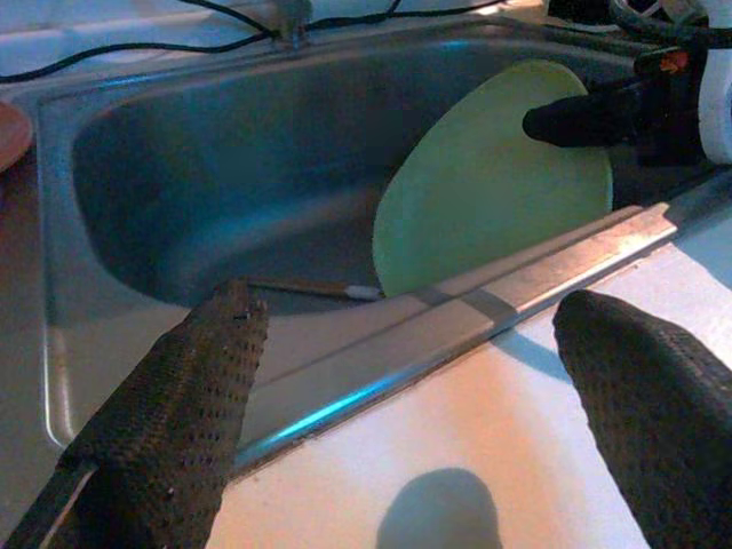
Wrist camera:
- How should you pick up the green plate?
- Grip it gently but firmly by its rim and lift it slowly so it doesn't slip or knock against the metal.
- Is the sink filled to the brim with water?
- No, it isn't.
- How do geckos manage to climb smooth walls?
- Their toe pads are covered in countless tiny hairs that cling to surfaces.
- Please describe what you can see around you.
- I'm looking over a metal sink with a green plate leaning inside it and a thin stick-like item with a pale end lying near it. My two dark, textured gripper fingers are in the foreground, and another black gripper reaches in from the right near the plate. Dark cables run along the back, and a pale surface lies in front of the sink.
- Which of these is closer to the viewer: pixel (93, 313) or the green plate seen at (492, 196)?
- pixel (93, 313)
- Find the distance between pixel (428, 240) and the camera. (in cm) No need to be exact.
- 39 centimetres
